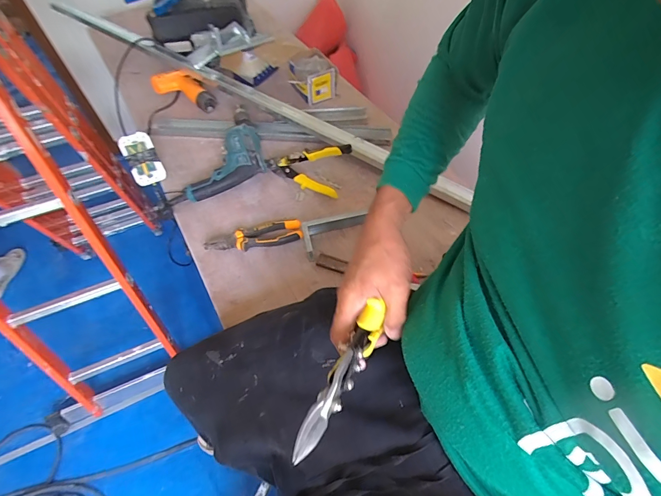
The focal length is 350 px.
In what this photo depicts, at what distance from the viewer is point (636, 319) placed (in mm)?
177

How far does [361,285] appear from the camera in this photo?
37.3 centimetres

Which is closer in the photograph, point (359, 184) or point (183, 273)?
point (359, 184)

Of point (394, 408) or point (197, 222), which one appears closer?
point (394, 408)

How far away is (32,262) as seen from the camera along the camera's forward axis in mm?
1491

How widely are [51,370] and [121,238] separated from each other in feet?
1.881

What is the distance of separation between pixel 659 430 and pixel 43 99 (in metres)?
1.195

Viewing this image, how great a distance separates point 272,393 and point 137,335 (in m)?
1.219

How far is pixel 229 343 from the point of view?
0.507 m

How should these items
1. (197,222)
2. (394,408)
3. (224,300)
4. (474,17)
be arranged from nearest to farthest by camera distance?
(474,17)
(394,408)
(224,300)
(197,222)

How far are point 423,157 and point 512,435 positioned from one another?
29.1 cm

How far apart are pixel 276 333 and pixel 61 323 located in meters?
1.186

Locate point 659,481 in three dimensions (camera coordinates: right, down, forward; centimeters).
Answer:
(16.5, 11.7, 17.6)

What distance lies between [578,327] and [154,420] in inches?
51.14

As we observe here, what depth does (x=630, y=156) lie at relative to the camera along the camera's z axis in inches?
6.74

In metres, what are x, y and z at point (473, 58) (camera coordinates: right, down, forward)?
(0.140, -0.185, 0.343)

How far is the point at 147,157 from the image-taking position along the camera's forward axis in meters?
0.783

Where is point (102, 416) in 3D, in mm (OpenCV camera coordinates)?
(-753, 559, 1159)

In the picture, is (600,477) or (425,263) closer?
(600,477)

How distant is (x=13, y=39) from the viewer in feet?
2.627

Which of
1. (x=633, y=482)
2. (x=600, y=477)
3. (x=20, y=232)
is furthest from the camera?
(x=20, y=232)

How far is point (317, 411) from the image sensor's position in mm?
317

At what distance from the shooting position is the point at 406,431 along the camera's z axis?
1.214 feet
